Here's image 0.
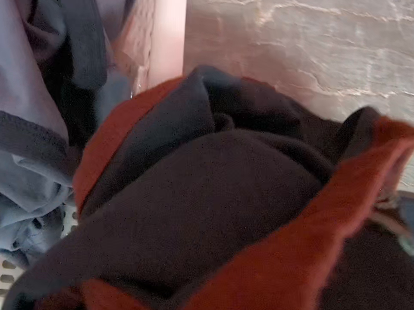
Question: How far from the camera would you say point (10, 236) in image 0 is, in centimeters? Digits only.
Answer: 16.2

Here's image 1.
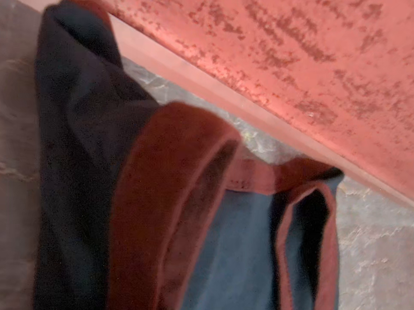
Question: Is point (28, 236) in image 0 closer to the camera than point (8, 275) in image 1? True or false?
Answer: false

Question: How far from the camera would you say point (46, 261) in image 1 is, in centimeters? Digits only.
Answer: 8.9

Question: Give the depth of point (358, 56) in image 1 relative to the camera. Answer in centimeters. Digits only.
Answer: 18.7

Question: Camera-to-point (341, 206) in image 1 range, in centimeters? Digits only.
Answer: 29.4

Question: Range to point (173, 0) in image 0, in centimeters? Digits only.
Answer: 15.2

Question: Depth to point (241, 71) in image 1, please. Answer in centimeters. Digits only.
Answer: 20.4

